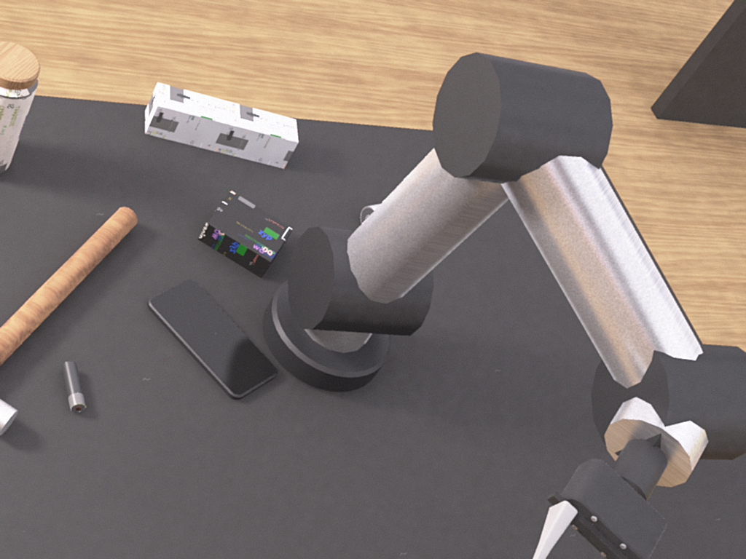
Taking depth into account, point (143, 143) and the battery at (73, 386) are 0.38 m apart.
The distance between the lens and the box at (245, 234) is 1.49 m.
The range offset of the phone at (212, 339) beyond point (467, 108) is 0.26 m.
Seen from the camera, point (471, 77) lies at a depth of 1.14 m.
The distance from the camera to point (637, 215) exceeds that to the battery at (73, 386) by 1.80 m.
The camera sees point (130, 393) at a depth of 1.32 m.
Point (143, 143) has a depth from the camera of 1.56 m.
The camera sees point (451, 1) at a depth of 3.33 m.
